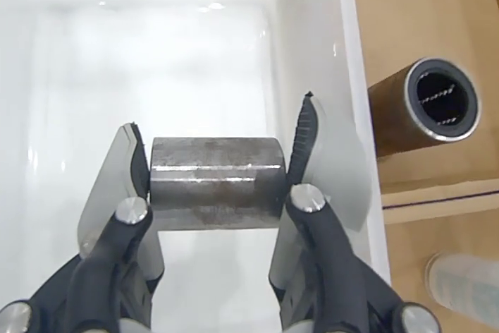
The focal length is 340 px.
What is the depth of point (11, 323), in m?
0.067
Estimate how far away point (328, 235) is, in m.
0.080
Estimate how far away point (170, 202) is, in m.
0.111
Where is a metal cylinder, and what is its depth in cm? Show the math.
Position in the image: (414, 116)
Edges: (413, 63), (432, 145)
Size in the image = √((432 − 413)² + (145 − 63)²) = 84 px
True size ≈ 4.8 cm
Distance = focal length × true size ÷ size in the image = 340 × 4.8 ÷ 84 = 19.4 cm
